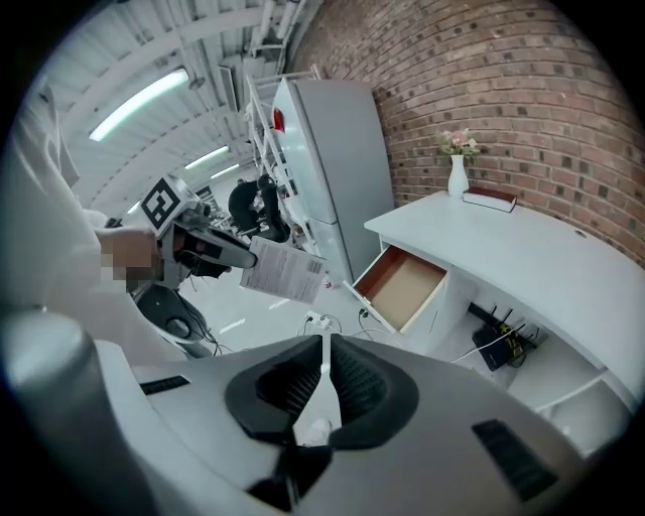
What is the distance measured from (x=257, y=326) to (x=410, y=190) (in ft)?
6.107

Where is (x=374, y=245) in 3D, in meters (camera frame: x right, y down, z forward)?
(0.418, -0.102, 1.221)

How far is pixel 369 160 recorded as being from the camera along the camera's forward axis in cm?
91.3

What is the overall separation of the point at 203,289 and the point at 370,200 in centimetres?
325.5

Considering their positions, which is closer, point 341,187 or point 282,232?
point 341,187

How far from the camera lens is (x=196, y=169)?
3594 mm

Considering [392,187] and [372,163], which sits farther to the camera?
[392,187]

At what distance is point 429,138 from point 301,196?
104.8 cm

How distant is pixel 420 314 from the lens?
0.440 metres

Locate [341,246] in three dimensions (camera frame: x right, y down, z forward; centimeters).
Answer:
(12.4, -8.2, 109.3)

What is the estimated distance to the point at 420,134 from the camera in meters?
0.702

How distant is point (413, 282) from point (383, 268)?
161mm

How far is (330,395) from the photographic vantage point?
74.1 cm

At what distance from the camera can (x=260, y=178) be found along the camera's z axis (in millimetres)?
1670

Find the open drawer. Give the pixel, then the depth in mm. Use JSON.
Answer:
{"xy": [403, 287], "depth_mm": 629}

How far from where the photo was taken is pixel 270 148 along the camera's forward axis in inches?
58.50

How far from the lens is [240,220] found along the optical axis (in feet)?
9.003

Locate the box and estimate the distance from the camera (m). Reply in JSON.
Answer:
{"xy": [284, 273], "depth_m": 0.243}

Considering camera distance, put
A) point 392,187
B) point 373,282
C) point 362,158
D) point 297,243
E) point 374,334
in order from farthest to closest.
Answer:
point 297,243
point 392,187
point 374,334
point 362,158
point 373,282
